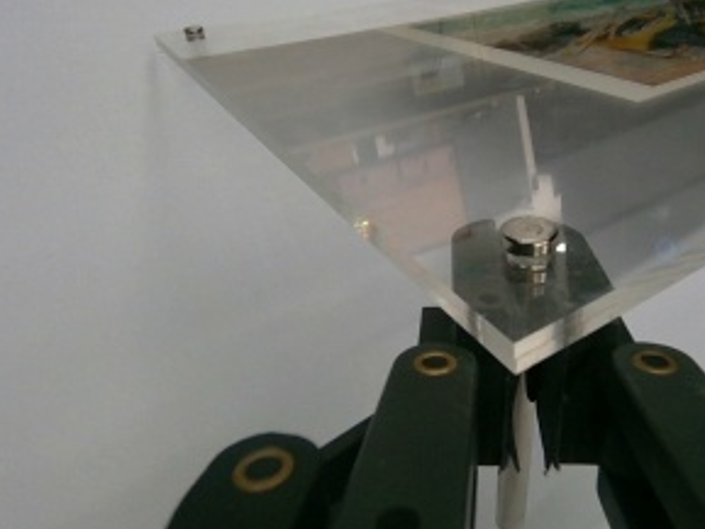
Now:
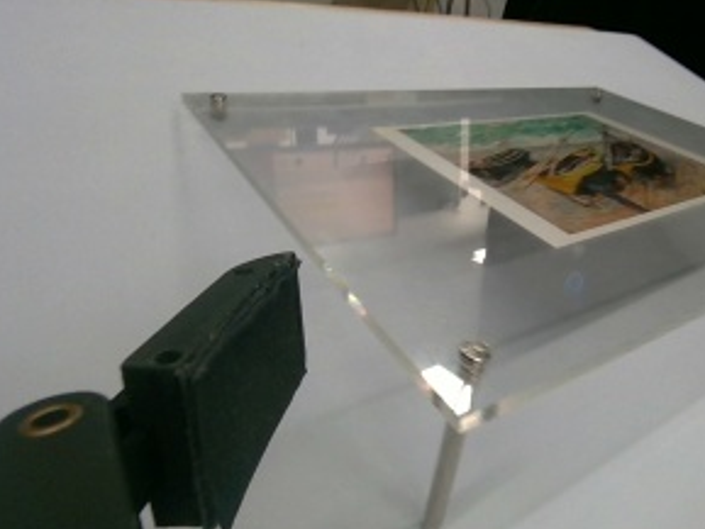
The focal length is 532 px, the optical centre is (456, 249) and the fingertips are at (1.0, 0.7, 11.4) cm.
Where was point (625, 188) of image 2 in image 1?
out of view
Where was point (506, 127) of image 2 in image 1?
[544, 8]
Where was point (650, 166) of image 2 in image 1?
out of view
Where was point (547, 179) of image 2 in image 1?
[608, 41]
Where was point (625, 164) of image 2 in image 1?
out of view
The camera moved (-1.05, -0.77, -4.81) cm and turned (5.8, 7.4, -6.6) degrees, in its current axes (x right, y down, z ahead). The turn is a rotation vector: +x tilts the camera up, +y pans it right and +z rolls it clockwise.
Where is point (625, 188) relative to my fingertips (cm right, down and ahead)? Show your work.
Match in image 1: out of view, so can't triangulate
Depth by eye ≈ 25.0 cm
Right of the camera = (x − centre x) × depth ÷ focal length = (625 − 456) × 25.0 ÷ 532 = 7.9 cm
Down from the camera = (y − centre y) × depth ÷ focal length = (188 − 249) × 25.0 ÷ 532 = -2.9 cm
Offset = (right, down, depth) − fingertips = (7.9, -2.9, 25.0) − (1.0, 0.7, 11.4) = (6.9, -3.6, 13.6) cm
Is that point where the fingertips would close? no
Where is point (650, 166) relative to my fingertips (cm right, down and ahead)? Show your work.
Match in image 1: out of view, so can't triangulate
Depth by eye ≈ 28.5 cm
Right of the camera = (x − centre x) × depth ÷ focal length = (650 − 456) × 28.5 ÷ 532 = 10.4 cm
Down from the camera = (y − centre y) × depth ÷ focal length = (166 − 249) × 28.5 ÷ 532 = -4.4 cm
Offset = (right, down, depth) − fingertips = (10.4, -4.4, 28.5) − (1.0, 0.7, 11.4) = (9.4, -5.1, 17.1) cm
Is that point where the fingertips would close? no
